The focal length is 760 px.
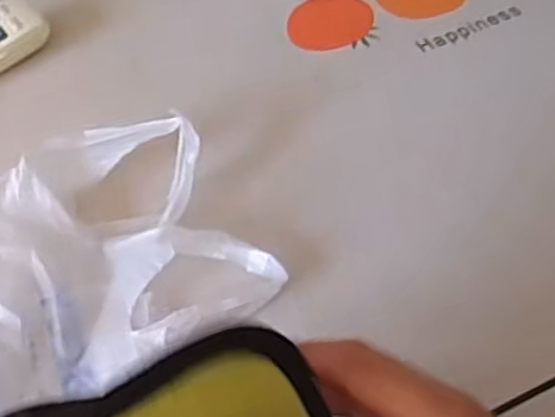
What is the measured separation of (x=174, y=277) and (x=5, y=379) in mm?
95

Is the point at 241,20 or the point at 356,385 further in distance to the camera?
the point at 241,20

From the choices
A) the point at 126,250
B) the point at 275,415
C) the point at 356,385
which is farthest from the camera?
the point at 126,250

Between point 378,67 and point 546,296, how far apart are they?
0.182 meters

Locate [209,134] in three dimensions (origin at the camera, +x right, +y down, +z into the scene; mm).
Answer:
(-42, -46, 469)

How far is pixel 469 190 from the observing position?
0.425 metres

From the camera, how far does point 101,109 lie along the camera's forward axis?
0.489 meters

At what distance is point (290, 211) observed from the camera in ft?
1.414

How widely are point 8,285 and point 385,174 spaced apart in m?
0.216

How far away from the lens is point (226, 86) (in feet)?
1.611

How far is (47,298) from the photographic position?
38.4 centimetres

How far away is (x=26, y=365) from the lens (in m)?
0.367

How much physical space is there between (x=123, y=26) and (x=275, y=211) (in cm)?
19.7

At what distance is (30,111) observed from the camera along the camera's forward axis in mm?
491

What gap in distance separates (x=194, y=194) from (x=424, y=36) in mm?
195

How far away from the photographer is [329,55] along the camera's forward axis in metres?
0.504

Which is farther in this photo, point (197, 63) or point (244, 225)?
point (197, 63)

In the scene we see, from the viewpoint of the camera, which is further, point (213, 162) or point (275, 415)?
point (213, 162)

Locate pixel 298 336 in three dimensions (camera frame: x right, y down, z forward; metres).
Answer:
(0.011, 0.066, 0.392)

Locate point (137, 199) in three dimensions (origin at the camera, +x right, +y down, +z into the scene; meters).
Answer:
(-0.081, -0.005, 0.440)

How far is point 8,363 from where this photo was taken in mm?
364

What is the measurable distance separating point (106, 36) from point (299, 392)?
356 millimetres

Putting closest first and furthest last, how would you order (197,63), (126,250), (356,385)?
(356,385)
(126,250)
(197,63)
